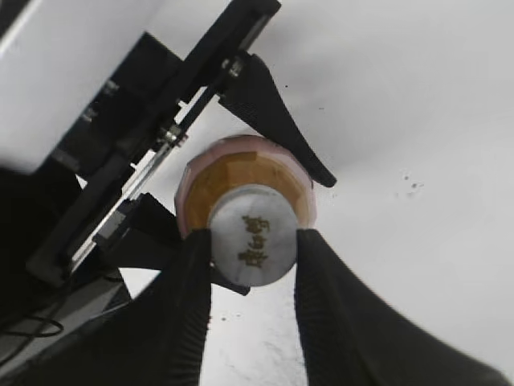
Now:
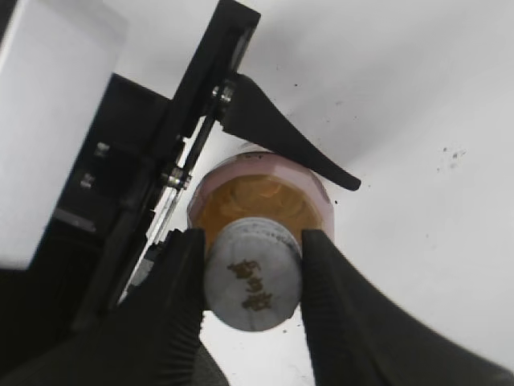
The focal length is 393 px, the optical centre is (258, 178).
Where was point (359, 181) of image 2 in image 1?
[334, 179]
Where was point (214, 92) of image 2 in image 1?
[224, 65]
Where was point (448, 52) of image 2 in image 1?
[430, 90]
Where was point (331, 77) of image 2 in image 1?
[322, 87]
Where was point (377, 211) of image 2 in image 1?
[336, 220]
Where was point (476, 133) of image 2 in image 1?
[438, 168]
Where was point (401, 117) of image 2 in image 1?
[376, 139]
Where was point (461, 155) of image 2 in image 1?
[419, 186]
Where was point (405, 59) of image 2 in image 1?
[391, 87]
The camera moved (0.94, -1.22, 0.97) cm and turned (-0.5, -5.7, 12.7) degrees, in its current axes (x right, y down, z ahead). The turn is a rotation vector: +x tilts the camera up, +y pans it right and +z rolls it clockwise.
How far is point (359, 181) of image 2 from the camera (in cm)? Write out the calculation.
In image 1: (334, 179)
Lens distortion: small
Without the rotation = (334, 179) rotated by (0.5, 5.7, -12.7) degrees = (373, 154)
Shift in y = 154 - 181 = -27 px
Pixels from centre = 154 - 178 = -24 px
Depth = (focal length * move down - pixels from centre * move ahead) / shift = (393 * (-1.22) - (-24) * 0.97) / (-27) = (-479.46 - (-23.28)) / (-27) = -456.18 / (-27) = 16.9 cm
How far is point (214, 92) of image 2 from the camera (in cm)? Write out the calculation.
In image 1: (224, 65)
Lens distortion: small
Without the rotation = (224, 65) rotated by (0.5, 5.7, -12.7) degrees = (239, 68)
Shift in x = 239 - 214 = 25 px
Pixels from centre = 239 - 258 = -19 px
Depth = (focal length * move right - pixels from centre * move ahead) / shift = (393 * 0.94 - (-19) * 0.97) / 25 = (369.42 - (-18.43)) / 25 = 387.85 / 25 = 15.5 cm
